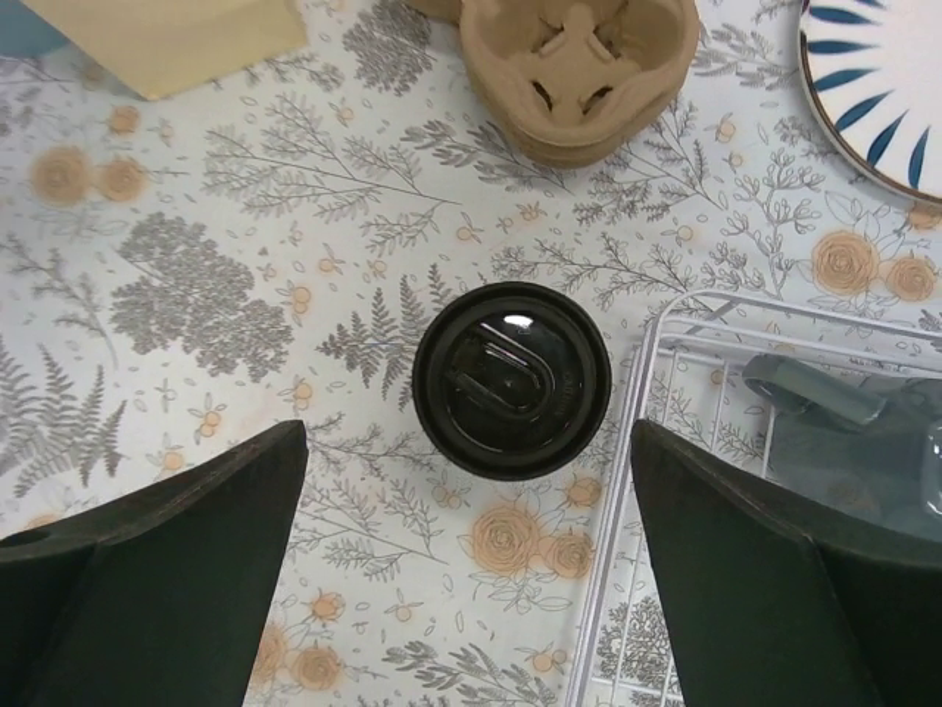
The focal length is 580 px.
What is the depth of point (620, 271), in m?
0.353
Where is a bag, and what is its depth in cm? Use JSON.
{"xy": [165, 47], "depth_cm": 32.7}
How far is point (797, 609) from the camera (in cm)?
7.3
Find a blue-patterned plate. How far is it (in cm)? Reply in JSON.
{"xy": [872, 69], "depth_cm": 34.1}
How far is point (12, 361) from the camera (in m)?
0.370
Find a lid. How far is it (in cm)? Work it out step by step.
Pixel: (511, 371)
Opposite edges: (412, 381), (610, 381)
Size in pixels = 610 − 412 = 198 px
Real size ≈ 8.7 cm
Distance from the camera = focal length × real size / size in pixels = 580 × 8.7 / 198 = 25.5 cm
